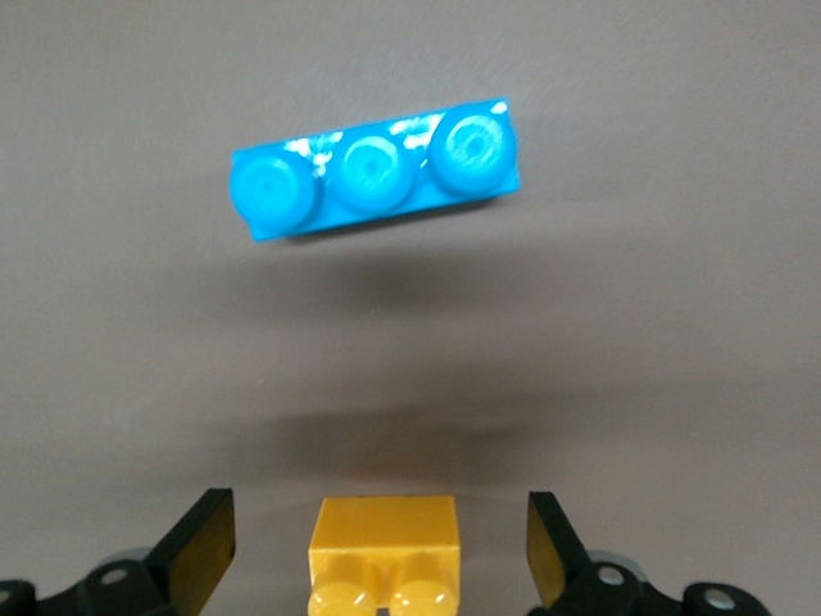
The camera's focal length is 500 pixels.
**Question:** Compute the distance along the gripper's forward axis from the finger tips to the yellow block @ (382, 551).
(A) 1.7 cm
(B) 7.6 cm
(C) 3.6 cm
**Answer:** C

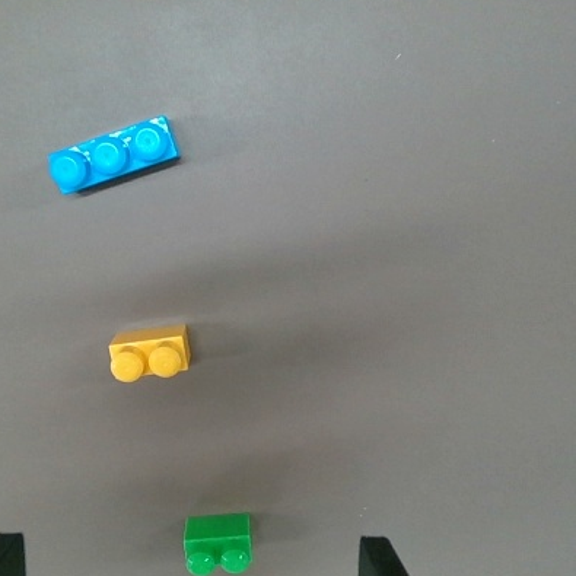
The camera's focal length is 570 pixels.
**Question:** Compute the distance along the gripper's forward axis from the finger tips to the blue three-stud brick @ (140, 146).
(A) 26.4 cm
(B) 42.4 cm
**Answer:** A

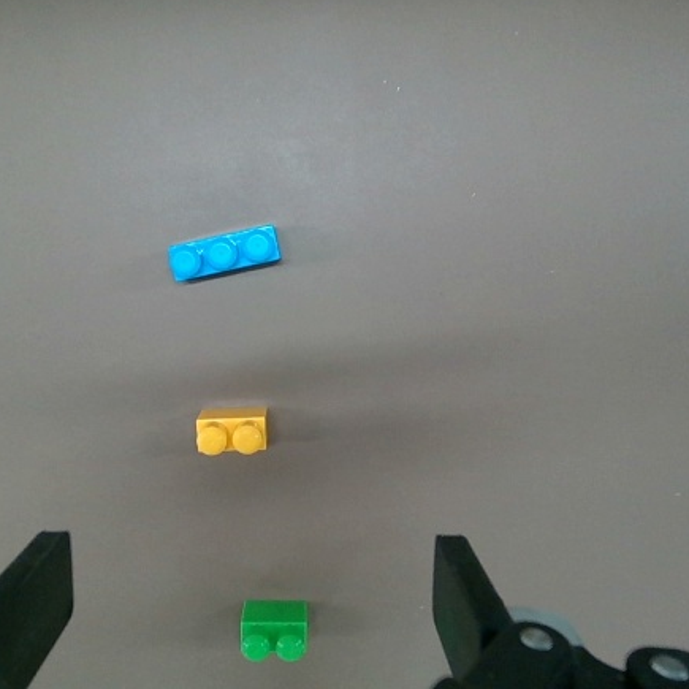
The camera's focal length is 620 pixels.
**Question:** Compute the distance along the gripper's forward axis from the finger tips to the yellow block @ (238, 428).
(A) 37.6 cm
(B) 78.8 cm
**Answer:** A

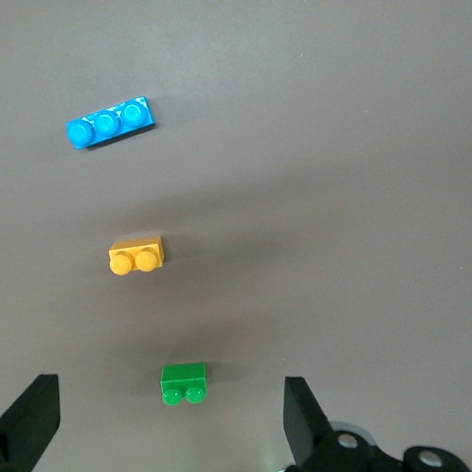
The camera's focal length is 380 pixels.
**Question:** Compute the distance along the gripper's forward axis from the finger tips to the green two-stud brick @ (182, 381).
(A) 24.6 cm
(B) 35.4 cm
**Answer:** B

